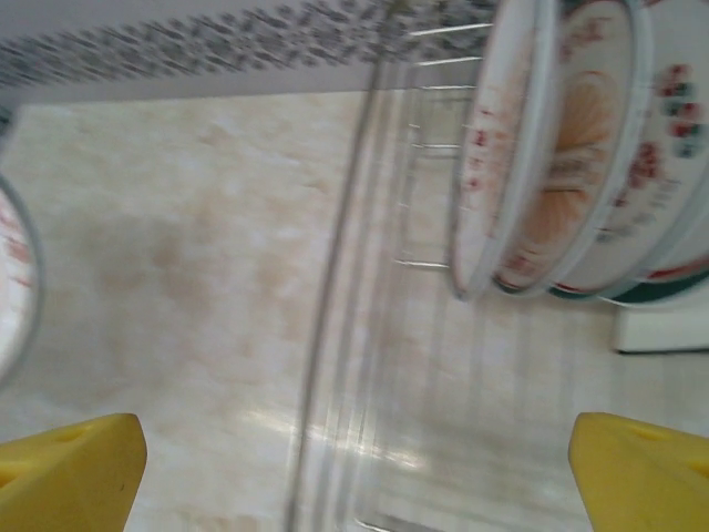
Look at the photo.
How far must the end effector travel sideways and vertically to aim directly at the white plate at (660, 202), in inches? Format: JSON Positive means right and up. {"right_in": 6.2, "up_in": 0.3}
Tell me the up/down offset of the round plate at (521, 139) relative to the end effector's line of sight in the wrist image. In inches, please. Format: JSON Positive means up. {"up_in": 1.7}
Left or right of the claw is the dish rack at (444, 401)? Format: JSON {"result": "right"}
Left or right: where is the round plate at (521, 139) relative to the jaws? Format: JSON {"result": "right"}
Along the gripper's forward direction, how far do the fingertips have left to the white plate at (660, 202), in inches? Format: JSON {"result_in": 5.7}
